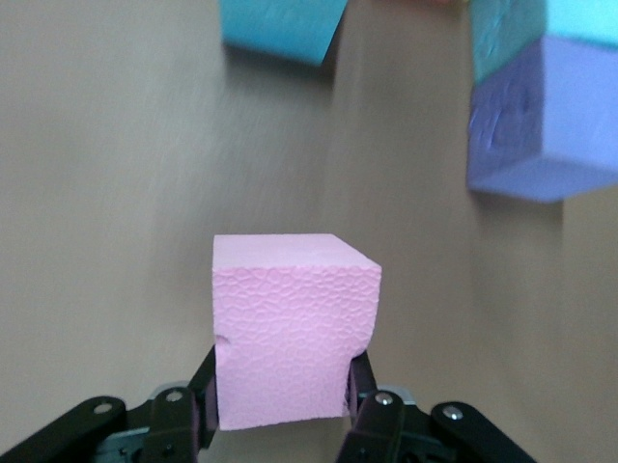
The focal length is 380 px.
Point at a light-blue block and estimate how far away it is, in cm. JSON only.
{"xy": [294, 29], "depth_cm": 19.2}
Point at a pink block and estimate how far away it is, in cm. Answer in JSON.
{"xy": [294, 296], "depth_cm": 12.5}
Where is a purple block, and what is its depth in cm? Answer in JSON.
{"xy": [544, 121], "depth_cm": 17.3}
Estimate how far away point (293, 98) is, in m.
0.21
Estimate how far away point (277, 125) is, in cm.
20.8
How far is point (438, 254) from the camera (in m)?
0.22
